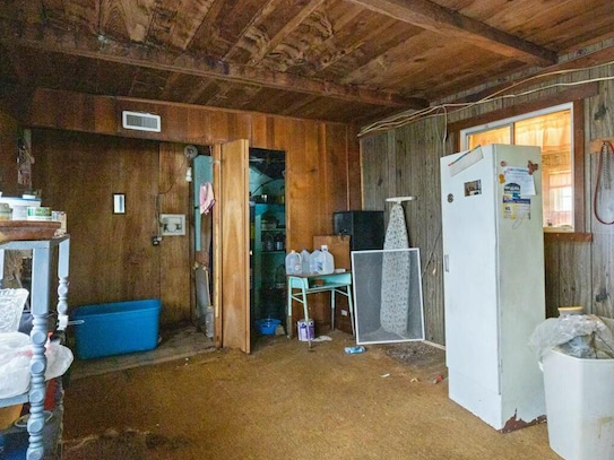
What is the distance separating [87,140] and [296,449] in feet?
12.2

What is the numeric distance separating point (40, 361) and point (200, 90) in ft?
8.85

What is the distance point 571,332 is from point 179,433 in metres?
2.19

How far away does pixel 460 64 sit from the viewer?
9.09 ft

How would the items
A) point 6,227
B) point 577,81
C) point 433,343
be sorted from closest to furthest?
point 6,227, point 577,81, point 433,343

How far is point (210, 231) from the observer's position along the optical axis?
13.6 feet

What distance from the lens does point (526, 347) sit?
221cm

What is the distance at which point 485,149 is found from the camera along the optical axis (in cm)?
221

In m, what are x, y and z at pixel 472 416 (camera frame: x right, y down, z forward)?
(1.00, 1.12, 2.33)

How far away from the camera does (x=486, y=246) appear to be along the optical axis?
2.22 m

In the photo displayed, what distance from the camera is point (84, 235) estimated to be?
4.17 m

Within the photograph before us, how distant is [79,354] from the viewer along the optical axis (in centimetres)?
353

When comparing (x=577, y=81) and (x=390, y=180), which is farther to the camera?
(x=390, y=180)

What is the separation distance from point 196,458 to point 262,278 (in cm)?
269

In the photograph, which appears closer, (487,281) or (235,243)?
(487,281)

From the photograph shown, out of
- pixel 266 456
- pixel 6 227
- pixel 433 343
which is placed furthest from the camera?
pixel 433 343

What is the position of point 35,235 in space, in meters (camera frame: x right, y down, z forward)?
(-0.79, 0.02, 1.17)

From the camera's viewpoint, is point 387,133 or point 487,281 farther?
point 387,133

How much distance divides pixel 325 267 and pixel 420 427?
1.96m

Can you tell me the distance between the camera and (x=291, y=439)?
2.18 meters

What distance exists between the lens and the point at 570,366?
73.2 inches

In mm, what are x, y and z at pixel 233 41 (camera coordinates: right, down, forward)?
(-452, -1170, 2435)

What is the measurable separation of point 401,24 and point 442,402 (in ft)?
7.67
